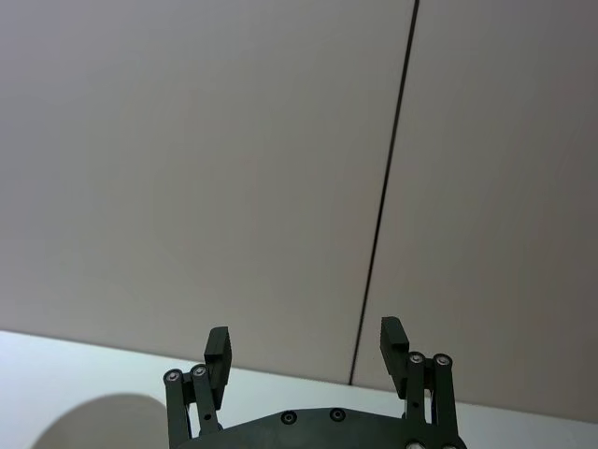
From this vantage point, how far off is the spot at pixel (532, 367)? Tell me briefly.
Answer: The camera is separated from the spot at pixel (532, 367) by 510 mm.
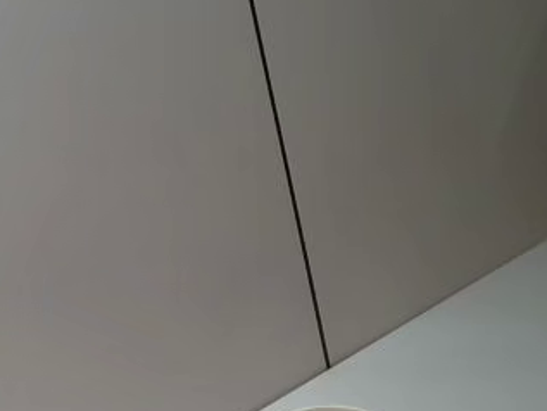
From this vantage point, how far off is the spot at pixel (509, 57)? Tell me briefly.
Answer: The camera is separated from the spot at pixel (509, 57) by 728 mm.
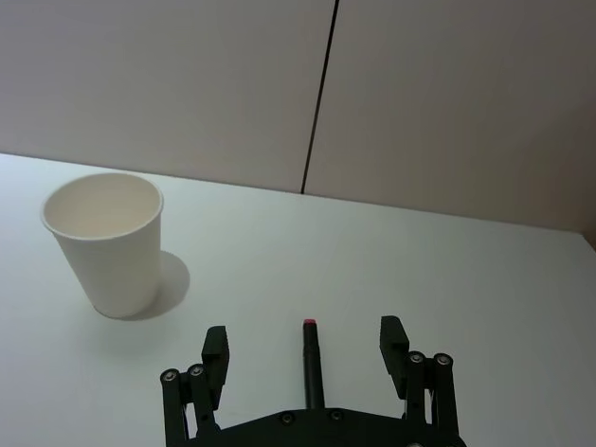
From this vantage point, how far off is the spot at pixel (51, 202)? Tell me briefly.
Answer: The camera is separated from the spot at pixel (51, 202) by 291 mm.
